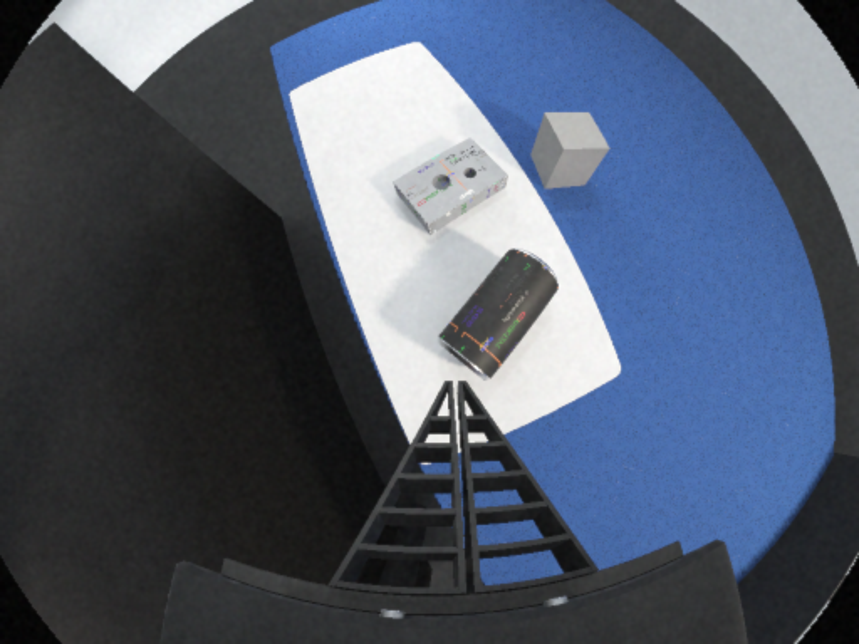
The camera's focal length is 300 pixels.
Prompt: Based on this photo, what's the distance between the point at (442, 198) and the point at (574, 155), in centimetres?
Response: 15.8 centimetres

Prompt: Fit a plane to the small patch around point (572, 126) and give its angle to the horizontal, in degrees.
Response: 0 degrees

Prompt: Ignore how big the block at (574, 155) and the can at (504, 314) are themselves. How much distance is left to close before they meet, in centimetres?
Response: 11.5 centimetres

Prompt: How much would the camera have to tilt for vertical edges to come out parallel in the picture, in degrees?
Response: 82 degrees

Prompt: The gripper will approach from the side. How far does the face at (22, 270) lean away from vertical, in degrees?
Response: 0 degrees

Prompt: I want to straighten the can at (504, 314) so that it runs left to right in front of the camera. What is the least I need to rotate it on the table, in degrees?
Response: 50 degrees

